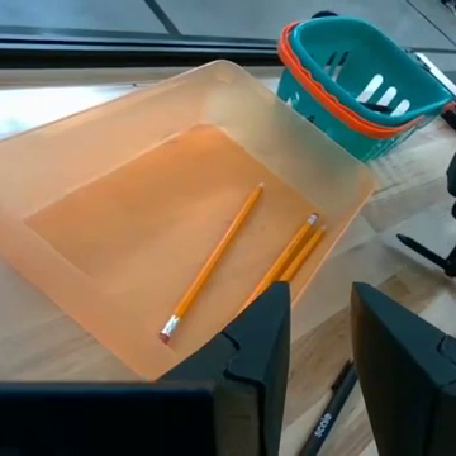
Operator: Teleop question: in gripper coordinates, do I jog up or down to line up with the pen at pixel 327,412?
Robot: down
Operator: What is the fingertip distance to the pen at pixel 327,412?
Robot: 20.4 centimeters
